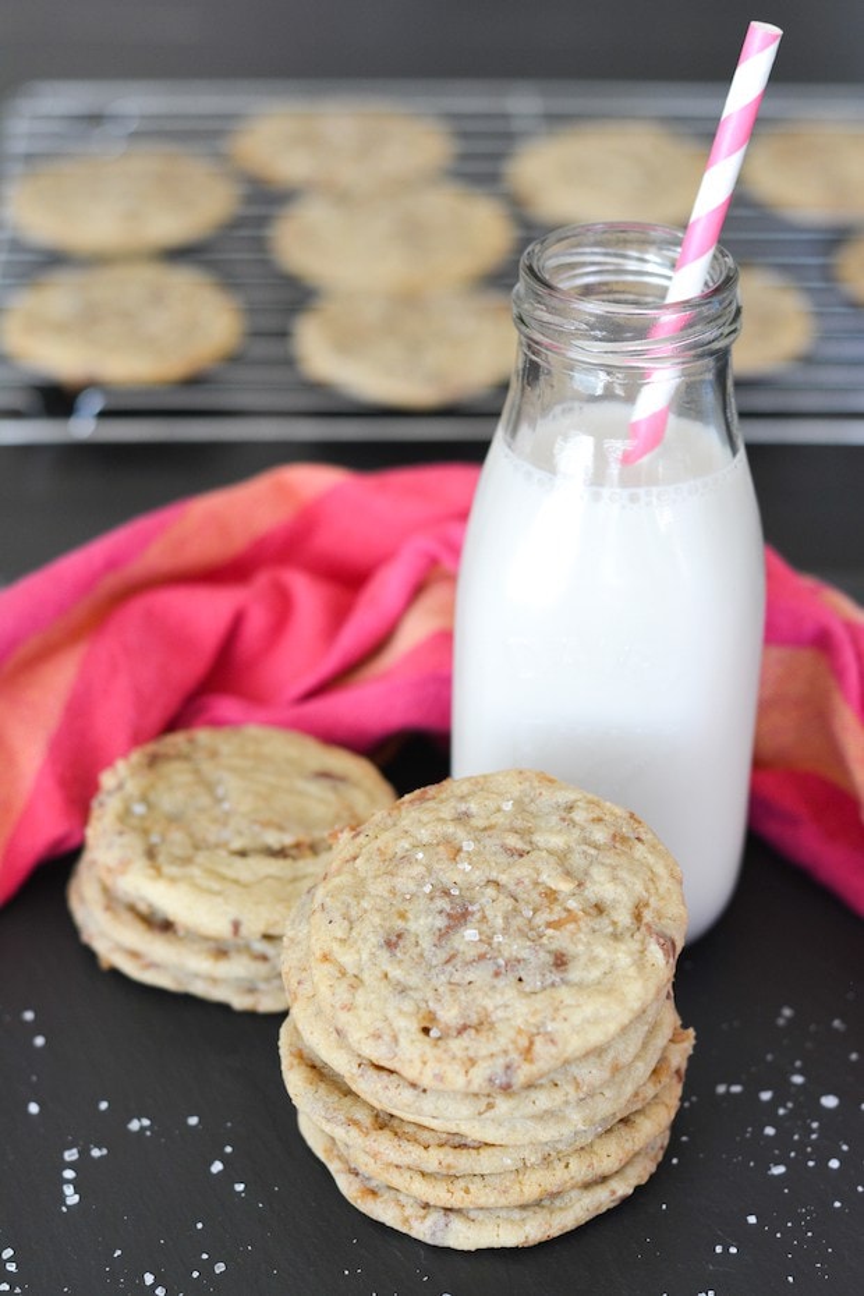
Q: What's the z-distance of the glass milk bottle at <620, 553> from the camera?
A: Depth: 0.504 meters.
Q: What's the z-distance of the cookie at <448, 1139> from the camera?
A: Depth: 0.459 meters.
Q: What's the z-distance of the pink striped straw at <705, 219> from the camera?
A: Depth: 0.477 meters.
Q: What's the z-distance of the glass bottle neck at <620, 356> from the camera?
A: Depth: 0.489 meters.
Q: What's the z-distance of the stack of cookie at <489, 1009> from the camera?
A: Depth: 0.451 meters.
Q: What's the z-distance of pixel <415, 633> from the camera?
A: Depth: 0.609 meters.
